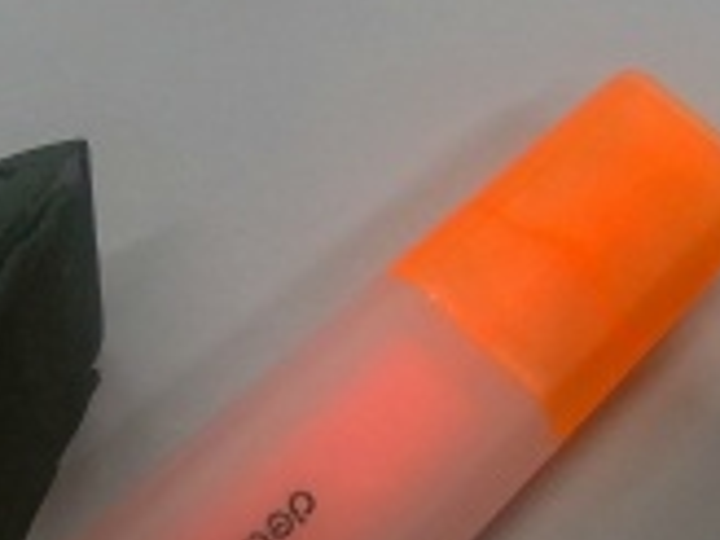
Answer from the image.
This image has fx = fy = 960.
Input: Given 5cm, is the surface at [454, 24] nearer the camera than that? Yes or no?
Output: No
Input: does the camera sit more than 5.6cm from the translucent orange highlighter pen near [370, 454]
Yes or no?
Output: Yes
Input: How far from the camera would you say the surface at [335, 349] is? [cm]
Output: 9.2cm
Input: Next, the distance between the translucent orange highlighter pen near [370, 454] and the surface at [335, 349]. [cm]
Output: 1.1cm
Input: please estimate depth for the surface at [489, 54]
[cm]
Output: 12.8cm
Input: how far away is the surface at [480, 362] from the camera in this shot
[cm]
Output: 9.2cm
